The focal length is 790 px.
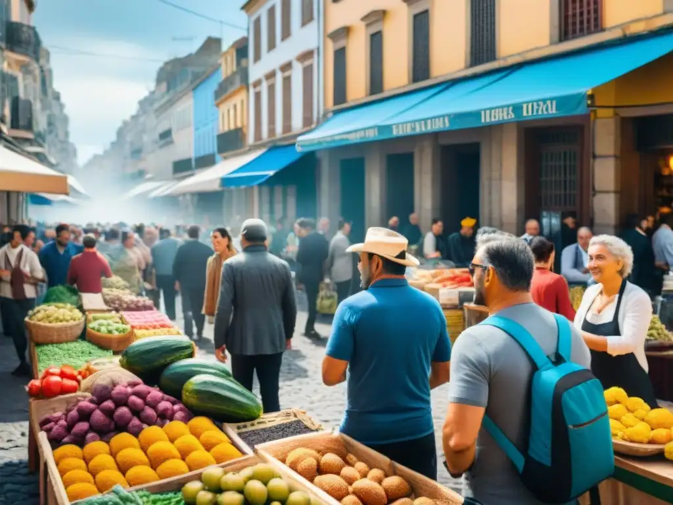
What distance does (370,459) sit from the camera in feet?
13.3

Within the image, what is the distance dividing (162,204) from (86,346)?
64.5 meters

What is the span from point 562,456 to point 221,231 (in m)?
7.75

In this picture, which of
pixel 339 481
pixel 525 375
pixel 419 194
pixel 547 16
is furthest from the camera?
pixel 419 194

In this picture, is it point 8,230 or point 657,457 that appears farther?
point 8,230

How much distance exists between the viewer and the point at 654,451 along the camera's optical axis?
4.42m

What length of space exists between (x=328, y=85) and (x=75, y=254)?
12.4 meters

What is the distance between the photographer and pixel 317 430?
5.22 metres

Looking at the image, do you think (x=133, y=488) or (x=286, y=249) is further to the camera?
(x=286, y=249)

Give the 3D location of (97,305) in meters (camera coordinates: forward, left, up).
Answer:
(10.29, 3.09, -0.69)

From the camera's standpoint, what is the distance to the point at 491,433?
3105mm

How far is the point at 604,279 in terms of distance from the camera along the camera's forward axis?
5.37 m

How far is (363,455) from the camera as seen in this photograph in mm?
4117

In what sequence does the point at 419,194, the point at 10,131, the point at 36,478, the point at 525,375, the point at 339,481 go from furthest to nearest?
the point at 10,131, the point at 419,194, the point at 36,478, the point at 339,481, the point at 525,375

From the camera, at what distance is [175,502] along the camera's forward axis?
13.1 ft

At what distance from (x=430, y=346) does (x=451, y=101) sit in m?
11.3

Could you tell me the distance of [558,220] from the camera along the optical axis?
14.7 meters

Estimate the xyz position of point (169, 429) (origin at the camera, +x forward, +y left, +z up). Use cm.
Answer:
(484, 102, -108)

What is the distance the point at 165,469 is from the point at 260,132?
29.6 metres

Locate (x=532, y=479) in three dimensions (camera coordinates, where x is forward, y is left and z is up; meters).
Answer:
(3.00, -0.74, -0.85)

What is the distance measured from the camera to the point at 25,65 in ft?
111

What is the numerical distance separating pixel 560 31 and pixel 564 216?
3.30 metres
